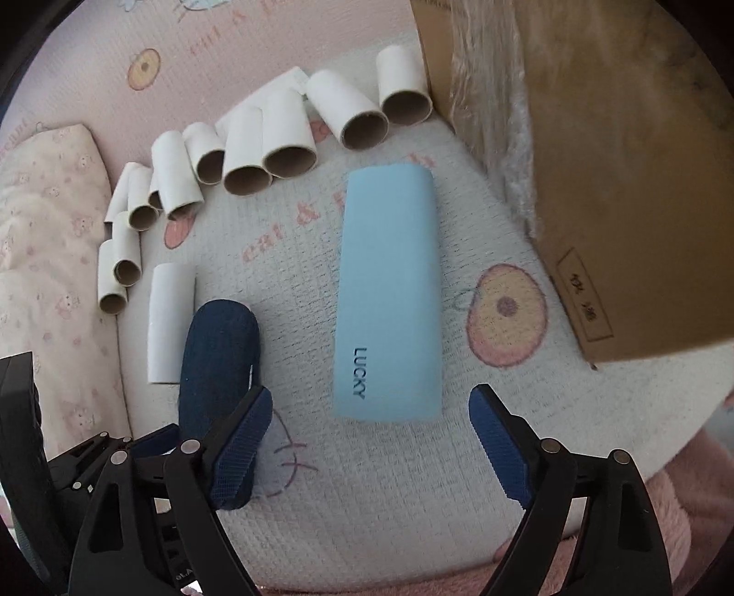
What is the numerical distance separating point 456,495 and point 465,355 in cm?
9.1

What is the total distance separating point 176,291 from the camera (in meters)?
0.194

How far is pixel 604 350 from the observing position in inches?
4.50

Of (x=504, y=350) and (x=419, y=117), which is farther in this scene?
(x=419, y=117)

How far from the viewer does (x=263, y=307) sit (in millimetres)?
202

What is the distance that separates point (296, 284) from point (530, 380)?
170mm

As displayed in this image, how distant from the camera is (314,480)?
0.548 ft

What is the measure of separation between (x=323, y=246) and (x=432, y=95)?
0.535 feet

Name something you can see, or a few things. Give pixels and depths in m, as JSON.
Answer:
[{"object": "light blue case", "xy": [388, 294], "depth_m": 0.150}]

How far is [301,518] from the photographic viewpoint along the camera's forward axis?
16.2 cm

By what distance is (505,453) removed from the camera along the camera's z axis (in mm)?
73

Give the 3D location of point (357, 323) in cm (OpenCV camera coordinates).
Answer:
(-0.7, 0.9, 15.1)

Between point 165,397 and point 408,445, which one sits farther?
point 165,397

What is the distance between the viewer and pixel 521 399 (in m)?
0.148

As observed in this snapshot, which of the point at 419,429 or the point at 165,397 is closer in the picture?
the point at 419,429

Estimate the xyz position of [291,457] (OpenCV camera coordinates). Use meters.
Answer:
(-0.055, 0.105, 0.174)

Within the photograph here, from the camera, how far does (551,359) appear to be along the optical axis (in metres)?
0.148

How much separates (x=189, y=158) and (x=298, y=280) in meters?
0.213
